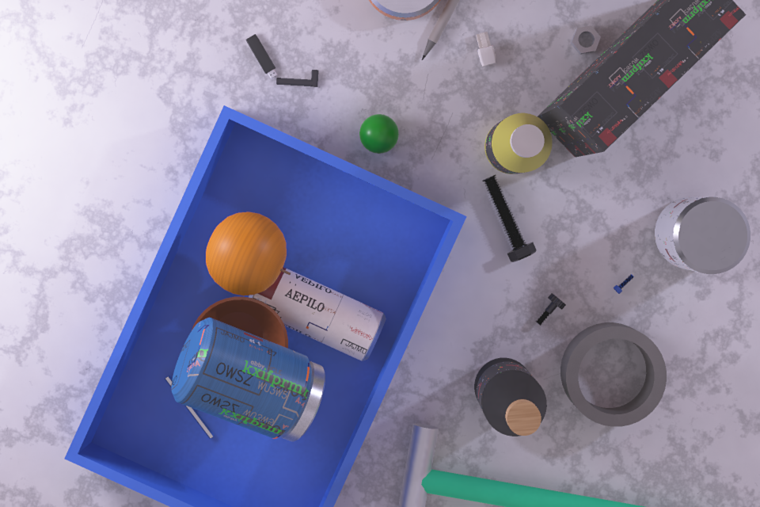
Along the camera's viewing axis, the nut @ (593, 35) is 1.58 m out.
The plug @ (485, 50) lies at roughly 1.58 m from the camera.
The camera is separated from the can @ (324, 314) by 1.55 m.
The segment joining the can @ (324, 314) and the nut @ (593, 35) has a length of 0.39 m.
